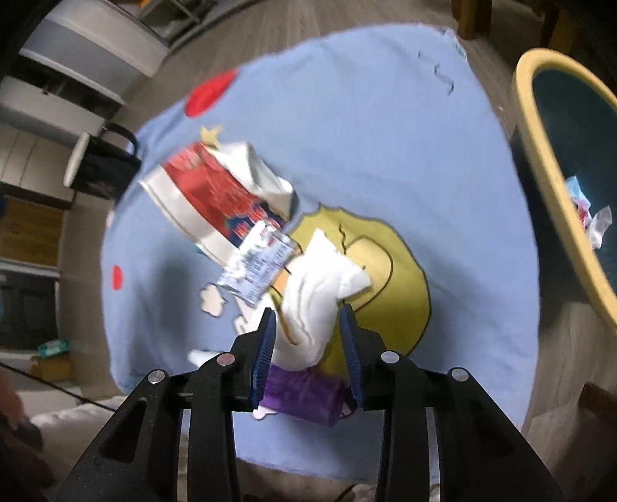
1. how far away is the mat at x=366, y=128 from the camera in this shot
In millimeters, please.
It's 151 mm away.
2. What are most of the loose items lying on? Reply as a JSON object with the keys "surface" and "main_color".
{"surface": "cloth", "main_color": "light blue"}
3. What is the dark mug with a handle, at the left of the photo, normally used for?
It is normally used for holding drinks such as coffee or tea.
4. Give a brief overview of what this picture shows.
A black two-fingered gripper reaches over a light blue cloth printed with a yellow cartoon design. Crumpled white tissue, a purple cylindrical object and some printed packaging lie on the cloth, with a dark mug near its edge. On the right is part of a round container with a yellowish rim and some litter inside.
